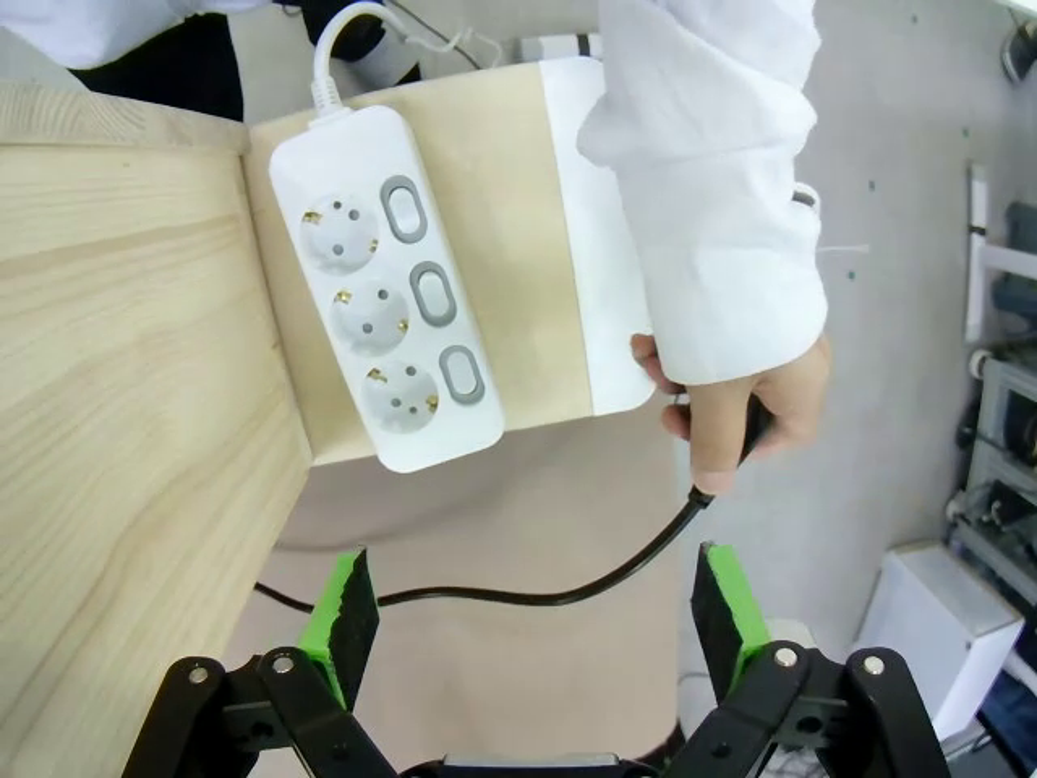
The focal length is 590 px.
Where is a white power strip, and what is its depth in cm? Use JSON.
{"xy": [350, 185], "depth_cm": 25.2}
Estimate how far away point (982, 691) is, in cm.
125.8
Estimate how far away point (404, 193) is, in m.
0.254
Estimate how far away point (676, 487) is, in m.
0.420
